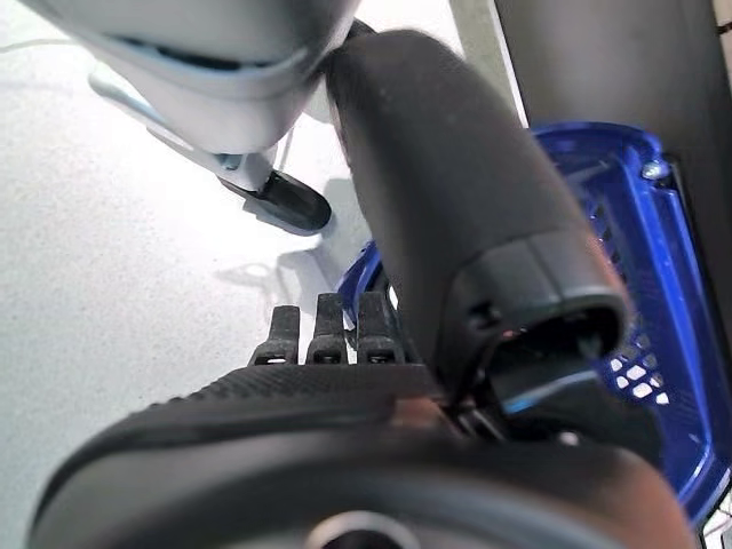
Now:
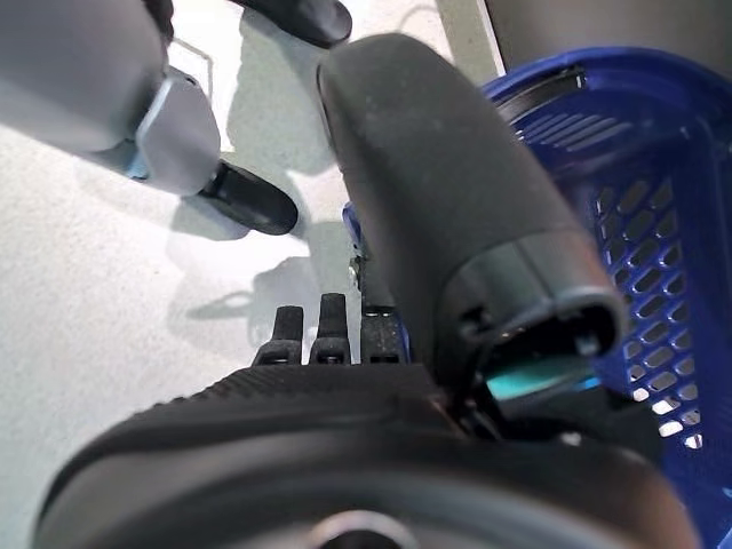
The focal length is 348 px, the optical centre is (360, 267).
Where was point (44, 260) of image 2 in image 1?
[122, 247]
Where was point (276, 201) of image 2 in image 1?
[312, 201]
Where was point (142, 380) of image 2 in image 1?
[199, 348]
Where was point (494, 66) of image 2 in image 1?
[509, 86]
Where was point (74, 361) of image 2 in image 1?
[146, 331]
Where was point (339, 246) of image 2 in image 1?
[361, 243]
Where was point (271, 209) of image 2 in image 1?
[308, 209]
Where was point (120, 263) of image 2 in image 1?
[184, 251]
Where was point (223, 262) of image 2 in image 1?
[267, 252]
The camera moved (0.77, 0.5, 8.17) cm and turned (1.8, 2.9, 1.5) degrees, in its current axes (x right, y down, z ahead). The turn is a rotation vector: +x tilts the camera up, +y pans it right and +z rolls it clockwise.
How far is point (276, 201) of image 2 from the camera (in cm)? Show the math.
Same point in image 1: (312, 201)
Lens distortion: small
Corrected for the turn = (312, 201) rotated by (-1.8, -2.9, -1.5) degrees = (293, 213)
Disparity in x = 293 − 276 = 17 px
Pixels from centre = 293 − 360 = -67 px
Depth = (focal length × move right − pixels from centre × move ahead) / disparity = (348 × 0.77 − (-67) × 8.17) / 17 = (267.96 − (-547.39)) / 17 = 815.35 / 17 = 48.0 cm
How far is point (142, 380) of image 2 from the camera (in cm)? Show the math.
Same point in image 1: (199, 348)
Lens distortion: small
Corrected for the turn = (199, 348) rotated by (-1.8, -2.9, -1.5) degrees = (178, 366)
Disparity in x = 178 − 142 = 36 px
Pixels from centre = 178 − 360 = -182 px
Depth = (focal length × move right − pixels from centre × move ahead) / disparity = (348 × 0.77 − (-182) × 8.17) / 36 = (267.96 − (-1486.94)) / 36 = 1754.9 / 36 = 48.7 cm
